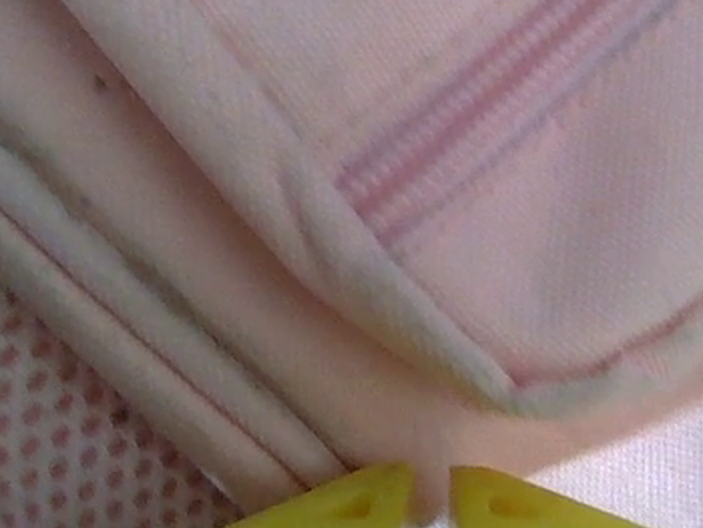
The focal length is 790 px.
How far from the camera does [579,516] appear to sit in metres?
0.077

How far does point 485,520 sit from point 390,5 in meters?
0.056

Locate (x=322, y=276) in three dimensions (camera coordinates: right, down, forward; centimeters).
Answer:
(-0.3, 0.1, 8.8)

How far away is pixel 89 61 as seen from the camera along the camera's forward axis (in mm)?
86

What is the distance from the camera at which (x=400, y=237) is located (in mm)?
89

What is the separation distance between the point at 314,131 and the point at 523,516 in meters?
0.046

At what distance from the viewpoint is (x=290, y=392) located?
0.095 m

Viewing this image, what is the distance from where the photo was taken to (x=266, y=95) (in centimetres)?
8.5

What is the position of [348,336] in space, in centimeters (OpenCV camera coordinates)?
(0.0, 0.8, 9.4)

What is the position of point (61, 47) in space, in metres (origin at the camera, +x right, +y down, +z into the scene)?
(-0.031, -0.023, 0.085)

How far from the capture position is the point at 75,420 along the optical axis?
0.308ft

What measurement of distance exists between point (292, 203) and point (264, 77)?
14mm

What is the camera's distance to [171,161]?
0.089 meters

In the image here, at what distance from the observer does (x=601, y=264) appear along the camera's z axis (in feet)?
0.314

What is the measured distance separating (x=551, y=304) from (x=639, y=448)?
0.125ft

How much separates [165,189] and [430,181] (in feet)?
0.097

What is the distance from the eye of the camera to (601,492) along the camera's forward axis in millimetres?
116
